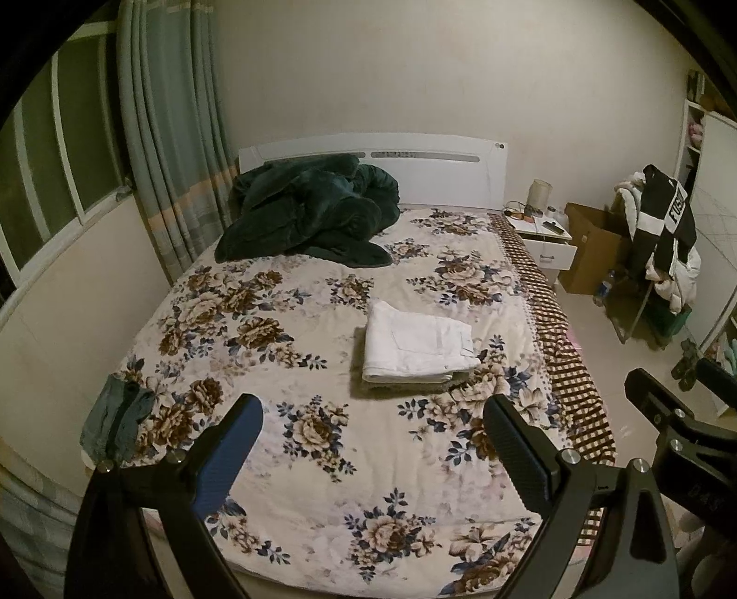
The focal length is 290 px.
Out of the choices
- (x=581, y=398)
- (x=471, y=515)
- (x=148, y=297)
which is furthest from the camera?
(x=148, y=297)

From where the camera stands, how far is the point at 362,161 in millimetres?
1720

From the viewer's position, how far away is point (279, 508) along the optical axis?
512 millimetres

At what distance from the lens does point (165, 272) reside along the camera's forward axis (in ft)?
4.499

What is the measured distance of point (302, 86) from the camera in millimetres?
1447

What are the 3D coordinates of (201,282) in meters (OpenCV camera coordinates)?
(-0.791, -0.090, 1.196)

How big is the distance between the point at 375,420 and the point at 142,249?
1.469 metres

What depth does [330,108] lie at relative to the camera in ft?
5.088

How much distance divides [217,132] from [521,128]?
204.7 centimetres

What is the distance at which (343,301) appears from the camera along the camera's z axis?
1053 millimetres

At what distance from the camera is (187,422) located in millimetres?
665

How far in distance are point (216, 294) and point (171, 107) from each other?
115.4cm

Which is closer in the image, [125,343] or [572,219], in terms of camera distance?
[125,343]

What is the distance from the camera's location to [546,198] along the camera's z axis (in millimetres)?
1684

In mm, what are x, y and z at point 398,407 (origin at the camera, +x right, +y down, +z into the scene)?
(77, 281, 707)

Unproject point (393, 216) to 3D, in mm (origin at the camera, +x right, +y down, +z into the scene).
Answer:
(141, -472, 1576)

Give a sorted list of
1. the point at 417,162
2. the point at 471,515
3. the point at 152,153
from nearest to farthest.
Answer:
1. the point at 471,515
2. the point at 152,153
3. the point at 417,162

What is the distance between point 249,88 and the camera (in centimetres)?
144.1

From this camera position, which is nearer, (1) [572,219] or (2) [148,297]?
(2) [148,297]

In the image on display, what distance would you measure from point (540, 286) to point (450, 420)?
776 mm

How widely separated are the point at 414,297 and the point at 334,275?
0.348m

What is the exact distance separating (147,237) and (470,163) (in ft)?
6.542

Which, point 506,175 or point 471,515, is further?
point 506,175
